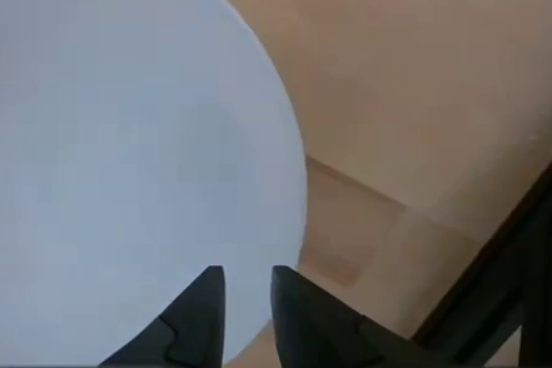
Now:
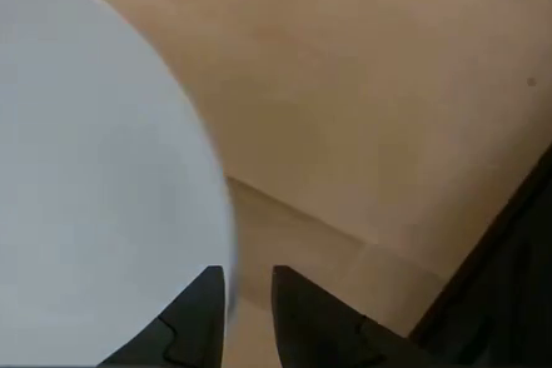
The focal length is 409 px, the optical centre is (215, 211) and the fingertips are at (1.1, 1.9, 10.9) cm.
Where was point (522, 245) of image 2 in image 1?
out of view
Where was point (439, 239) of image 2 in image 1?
[477, 206]
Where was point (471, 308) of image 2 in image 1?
[504, 270]
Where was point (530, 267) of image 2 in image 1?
out of view
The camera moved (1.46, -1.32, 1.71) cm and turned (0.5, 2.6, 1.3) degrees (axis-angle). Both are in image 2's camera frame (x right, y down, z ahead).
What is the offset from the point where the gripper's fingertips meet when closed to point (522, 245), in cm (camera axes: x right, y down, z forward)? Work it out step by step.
Match in image 1: out of view, so can't triangulate
Depth by eye ≈ 13.5 cm
Right of the camera ≈ 10.3 cm
Down from the camera ≈ 1.2 cm
Offset = (right, down, depth) − fingertips = (10.3, 1.2, 13.5) − (1.1, 1.9, 10.9) = (9.2, -0.7, 2.6) cm
Is that point where the fingertips would close? no
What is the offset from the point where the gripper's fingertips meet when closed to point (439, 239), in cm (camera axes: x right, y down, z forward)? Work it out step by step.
Match in image 1: (477, 206)
Lens distortion: small
With the camera's turn undone = (477, 206) rotated by (-0.5, -2.6, -1.3) degrees = (451, 204)
Shift in y = 204 − 239 = -35 px
Pixels from centre = 204 − 211 = -7 px
Depth = (focal length × move down − pixels from centre × move ahead) / shift = (409 × (-1.32) − (-7) × 1.71) / (-35) = (-539.88 − (-11.97)) / (-35) = -527.91 / (-35) = 15.1 cm
Right of the camera = (x − centre x) × depth / focal length = (439 − 215) × 15.1 / 409 = 8.3 cm
Down from the camera = (y − centre y) × depth / focal length = (239 − 211) × 15.1 / 409 = 1.0 cm
Offset = (right, down, depth) − fingertips = (8.3, 1.0, 15.1) − (1.1, 1.9, 10.9) = (7.2, -0.9, 4.2) cm
Is that point where the fingertips would close? no
